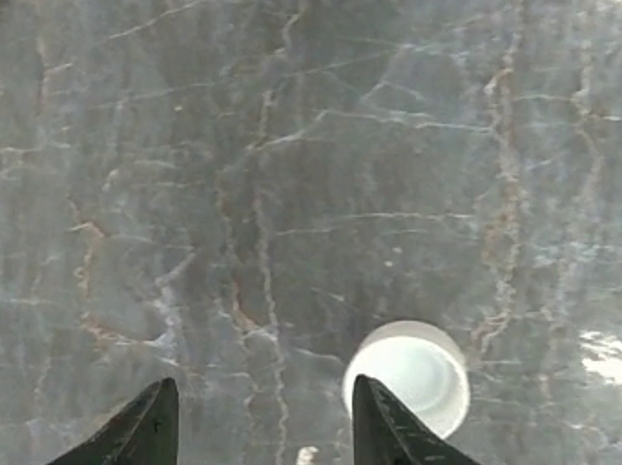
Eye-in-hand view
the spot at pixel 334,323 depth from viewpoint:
0.193m
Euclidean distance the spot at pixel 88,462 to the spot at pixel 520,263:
0.121m
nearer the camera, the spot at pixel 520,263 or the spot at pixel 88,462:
the spot at pixel 88,462
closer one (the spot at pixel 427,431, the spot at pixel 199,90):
the spot at pixel 427,431
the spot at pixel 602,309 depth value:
0.178m
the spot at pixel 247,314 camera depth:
0.198m
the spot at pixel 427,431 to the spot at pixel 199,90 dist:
0.111m
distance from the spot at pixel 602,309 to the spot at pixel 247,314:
0.092m
